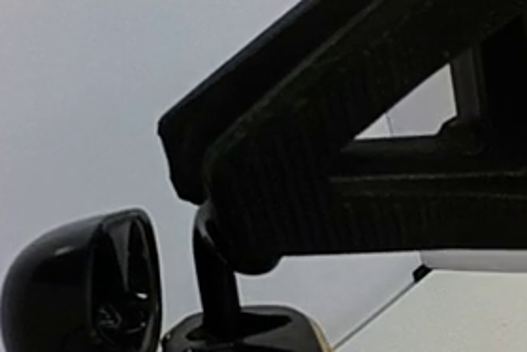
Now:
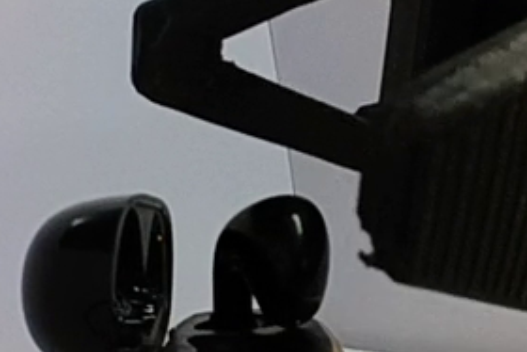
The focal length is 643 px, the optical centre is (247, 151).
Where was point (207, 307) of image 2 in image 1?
hidden
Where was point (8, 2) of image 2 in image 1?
out of view
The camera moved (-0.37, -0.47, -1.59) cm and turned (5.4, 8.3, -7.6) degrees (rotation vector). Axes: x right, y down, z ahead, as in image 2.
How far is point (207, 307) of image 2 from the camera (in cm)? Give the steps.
In image 1: hidden, so can't triangulate
Depth: about 84.7 cm
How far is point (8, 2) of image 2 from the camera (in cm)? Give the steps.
In image 1: out of view, so can't triangulate
Depth: about 64.4 cm
